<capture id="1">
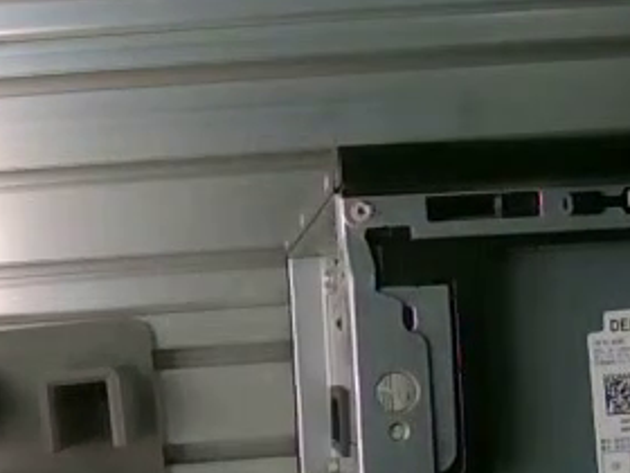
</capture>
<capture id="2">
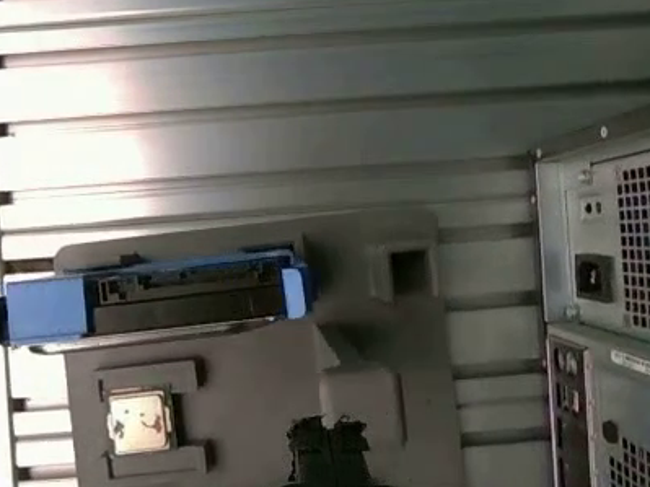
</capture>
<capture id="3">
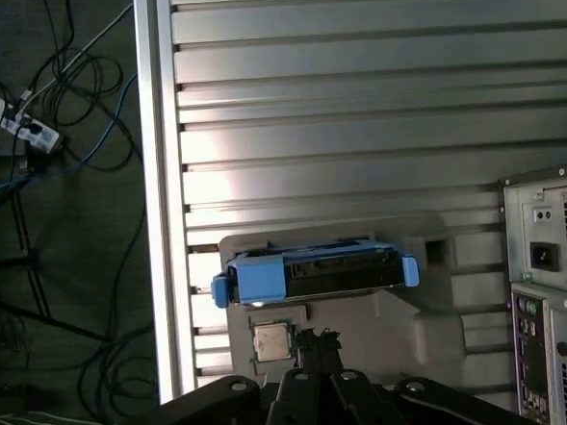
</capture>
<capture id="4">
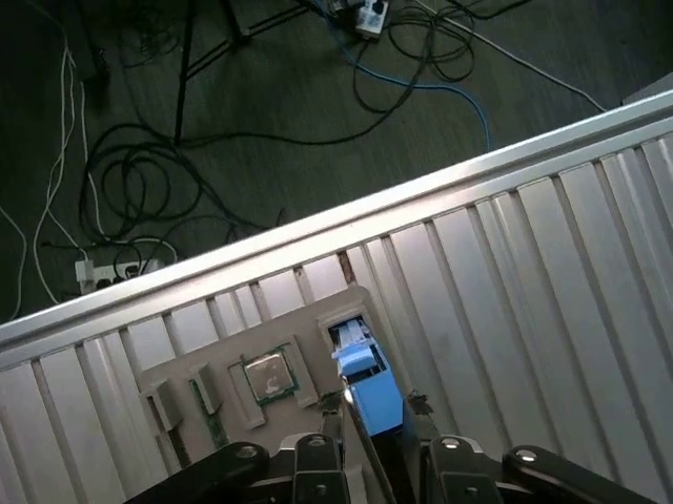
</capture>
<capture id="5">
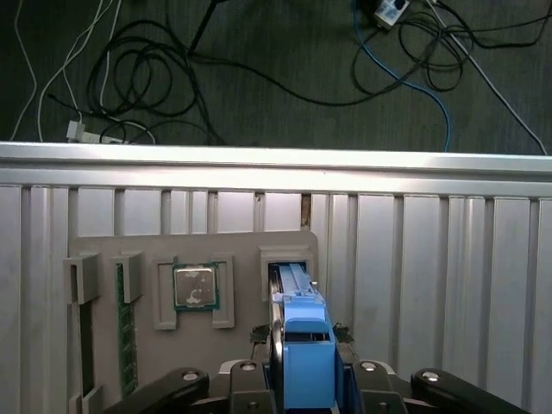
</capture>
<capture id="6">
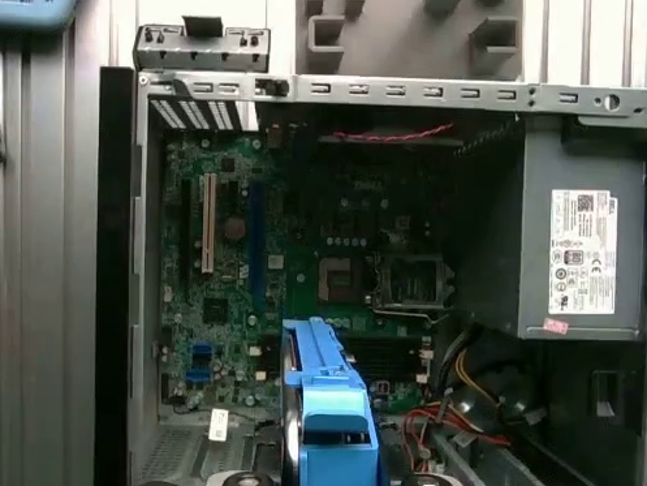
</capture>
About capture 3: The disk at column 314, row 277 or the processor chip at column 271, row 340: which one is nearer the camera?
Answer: disk
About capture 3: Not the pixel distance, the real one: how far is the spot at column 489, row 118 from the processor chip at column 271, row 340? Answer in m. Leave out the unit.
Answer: 0.302
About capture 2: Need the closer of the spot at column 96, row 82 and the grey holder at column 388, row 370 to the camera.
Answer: grey holder at column 388, row 370
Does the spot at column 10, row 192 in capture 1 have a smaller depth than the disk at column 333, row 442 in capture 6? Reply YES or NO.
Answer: NO
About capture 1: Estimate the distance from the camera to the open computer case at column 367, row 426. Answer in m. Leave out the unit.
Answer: 0.201
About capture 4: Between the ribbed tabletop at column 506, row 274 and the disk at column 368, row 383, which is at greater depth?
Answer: ribbed tabletop
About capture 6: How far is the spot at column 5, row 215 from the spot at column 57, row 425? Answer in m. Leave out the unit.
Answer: 0.200
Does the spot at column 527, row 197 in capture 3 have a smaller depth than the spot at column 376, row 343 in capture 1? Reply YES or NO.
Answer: NO
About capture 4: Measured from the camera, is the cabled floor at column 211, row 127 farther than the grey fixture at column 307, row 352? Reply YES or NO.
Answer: YES
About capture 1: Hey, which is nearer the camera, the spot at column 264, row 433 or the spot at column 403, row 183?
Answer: spot at column 403, row 183
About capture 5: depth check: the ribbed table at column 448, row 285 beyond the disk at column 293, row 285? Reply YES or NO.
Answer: YES
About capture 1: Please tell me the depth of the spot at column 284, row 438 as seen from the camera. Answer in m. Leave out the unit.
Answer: 0.367
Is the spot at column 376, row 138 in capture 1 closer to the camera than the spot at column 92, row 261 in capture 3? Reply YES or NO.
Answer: YES
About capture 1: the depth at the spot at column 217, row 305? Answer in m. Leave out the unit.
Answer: 0.371
